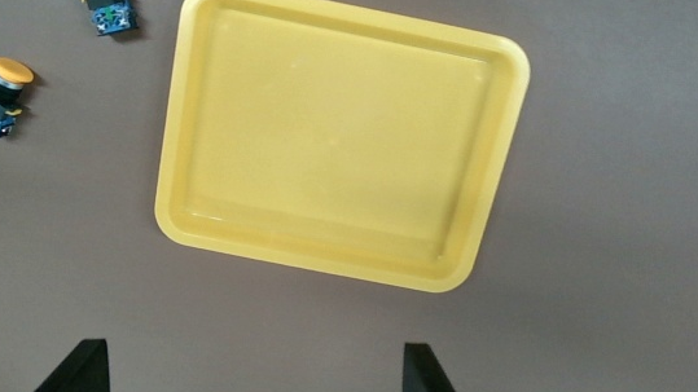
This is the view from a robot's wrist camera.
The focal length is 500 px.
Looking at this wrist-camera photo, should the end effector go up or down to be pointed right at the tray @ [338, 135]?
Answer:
Up.
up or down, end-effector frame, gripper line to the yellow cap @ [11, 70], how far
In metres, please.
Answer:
0.121 metres up.
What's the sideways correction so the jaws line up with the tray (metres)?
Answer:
0.059 metres to the right.
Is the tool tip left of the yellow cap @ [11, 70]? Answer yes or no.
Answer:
No.
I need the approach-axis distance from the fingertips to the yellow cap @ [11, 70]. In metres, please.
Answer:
0.337 metres.
